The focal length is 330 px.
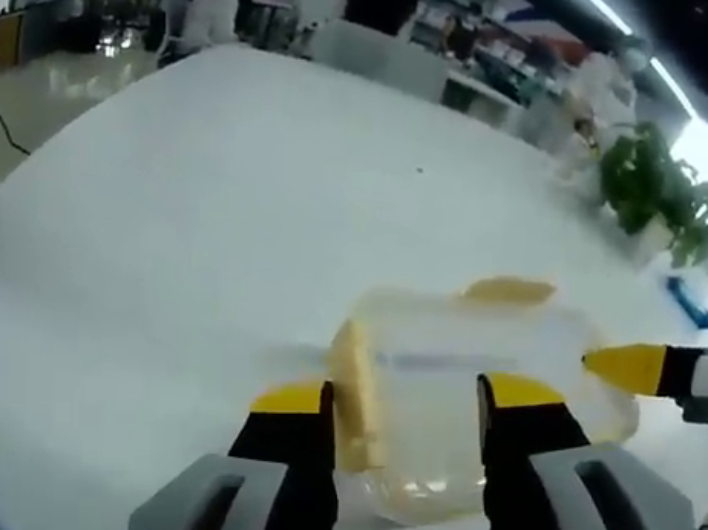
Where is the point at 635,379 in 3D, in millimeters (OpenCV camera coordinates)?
(132, 62, 106)

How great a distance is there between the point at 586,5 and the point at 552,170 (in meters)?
4.358

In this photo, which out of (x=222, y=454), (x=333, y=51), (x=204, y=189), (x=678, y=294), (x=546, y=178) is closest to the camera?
(x=222, y=454)

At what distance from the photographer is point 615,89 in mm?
969

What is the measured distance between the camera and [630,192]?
0.495 metres

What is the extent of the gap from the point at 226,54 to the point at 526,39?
4957mm

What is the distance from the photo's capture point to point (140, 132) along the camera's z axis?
12.18 inches

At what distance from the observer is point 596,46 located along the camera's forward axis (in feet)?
10.224

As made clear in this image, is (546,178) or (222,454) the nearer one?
(222,454)

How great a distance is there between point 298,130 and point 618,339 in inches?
20.17

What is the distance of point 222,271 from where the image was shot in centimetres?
22.0

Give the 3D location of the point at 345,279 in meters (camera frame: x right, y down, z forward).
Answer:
(-0.007, 0.011, 0.252)

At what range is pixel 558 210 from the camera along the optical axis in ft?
1.833

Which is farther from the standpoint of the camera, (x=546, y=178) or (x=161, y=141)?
(x=546, y=178)

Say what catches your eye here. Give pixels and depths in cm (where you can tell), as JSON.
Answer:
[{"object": "white worktop", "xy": [198, 261], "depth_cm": 21.9}, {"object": "clear container", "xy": [468, 391]}, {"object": "yellow latch", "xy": [351, 391]}]

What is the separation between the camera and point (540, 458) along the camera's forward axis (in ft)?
0.189

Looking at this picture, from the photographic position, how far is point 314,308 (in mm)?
224

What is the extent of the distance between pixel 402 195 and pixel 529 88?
14.658 ft
